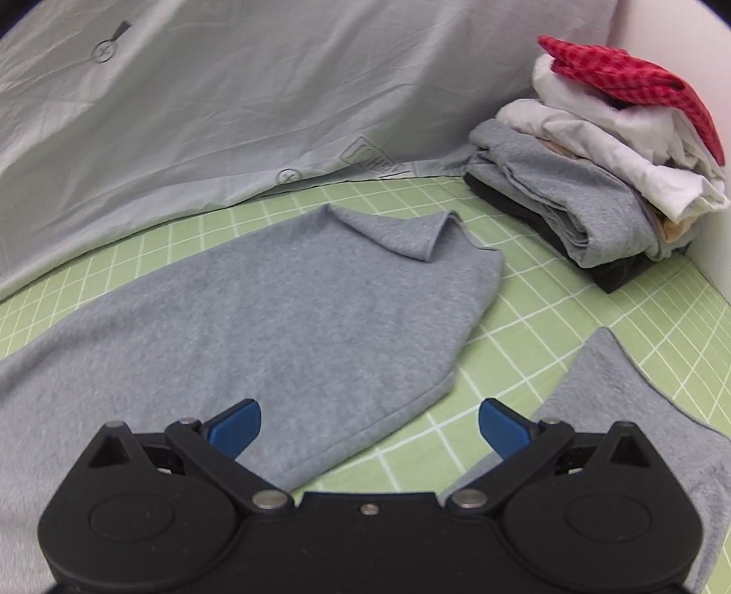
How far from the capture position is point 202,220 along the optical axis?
344mm

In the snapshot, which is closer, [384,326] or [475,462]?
[475,462]

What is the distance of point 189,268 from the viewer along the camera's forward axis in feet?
0.929

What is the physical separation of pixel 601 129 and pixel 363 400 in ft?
1.150

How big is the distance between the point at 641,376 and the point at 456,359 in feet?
0.554

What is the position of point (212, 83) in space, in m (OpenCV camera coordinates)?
(-0.176, -0.256, 0.276)

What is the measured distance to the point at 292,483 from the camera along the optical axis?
0.545ft

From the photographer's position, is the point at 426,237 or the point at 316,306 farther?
the point at 426,237

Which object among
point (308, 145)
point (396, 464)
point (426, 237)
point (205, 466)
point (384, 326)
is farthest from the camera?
point (308, 145)

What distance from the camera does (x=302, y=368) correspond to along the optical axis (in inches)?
8.62

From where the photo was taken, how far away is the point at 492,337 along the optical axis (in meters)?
0.243

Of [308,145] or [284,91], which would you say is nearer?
[284,91]

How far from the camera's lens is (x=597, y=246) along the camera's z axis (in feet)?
0.723

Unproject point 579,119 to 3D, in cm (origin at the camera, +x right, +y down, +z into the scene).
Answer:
(22.3, -21.5, 27.2)

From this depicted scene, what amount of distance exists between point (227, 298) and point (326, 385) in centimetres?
11.9

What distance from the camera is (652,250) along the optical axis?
0.264 meters

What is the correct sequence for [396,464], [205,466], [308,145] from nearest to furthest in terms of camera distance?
[205,466] → [396,464] → [308,145]

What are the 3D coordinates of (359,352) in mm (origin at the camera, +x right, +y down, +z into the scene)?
(-10, 23, 230)

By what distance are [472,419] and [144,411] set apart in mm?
216

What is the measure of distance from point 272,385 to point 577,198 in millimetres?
288

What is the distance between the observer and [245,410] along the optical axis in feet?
0.365

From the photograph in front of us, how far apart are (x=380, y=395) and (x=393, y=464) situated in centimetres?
4.6

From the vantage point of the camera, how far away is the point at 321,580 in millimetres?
37
